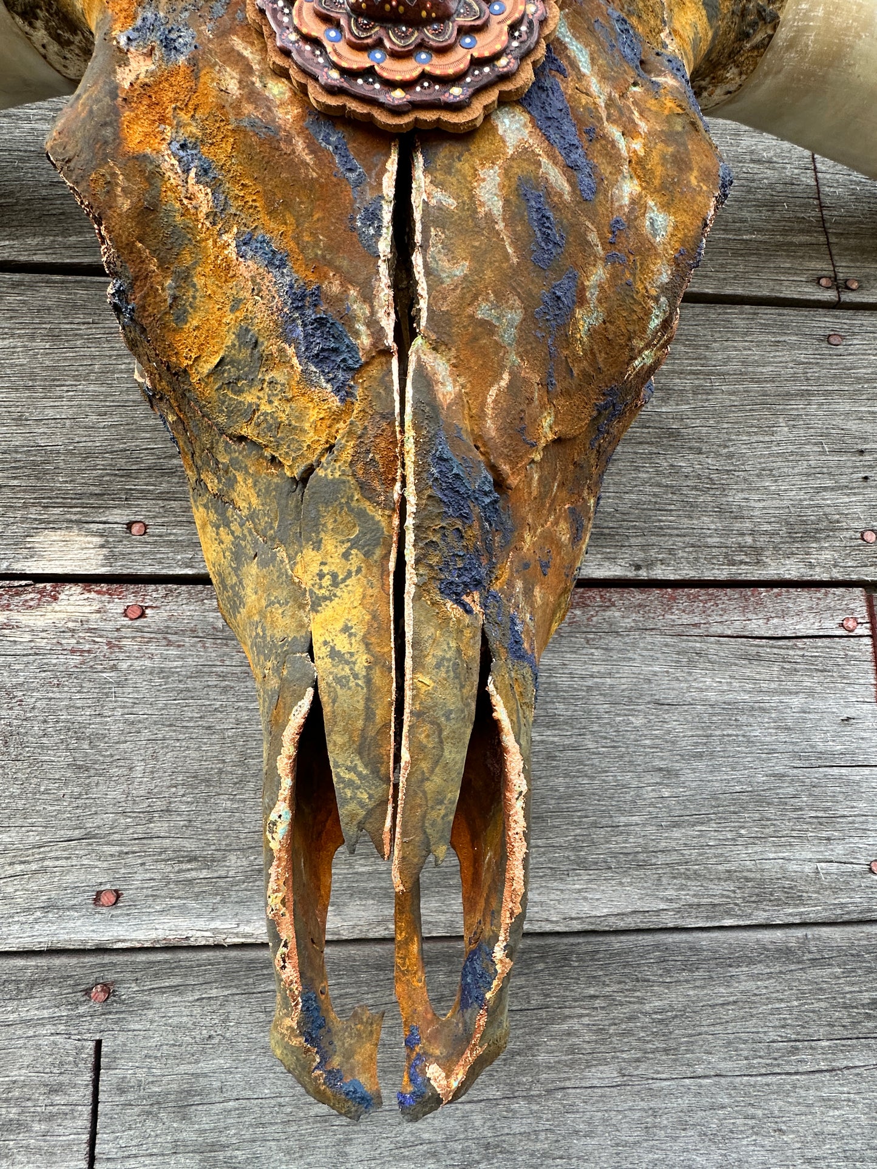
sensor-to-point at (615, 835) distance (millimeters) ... 655
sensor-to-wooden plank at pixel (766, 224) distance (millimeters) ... 747
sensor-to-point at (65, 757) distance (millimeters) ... 630
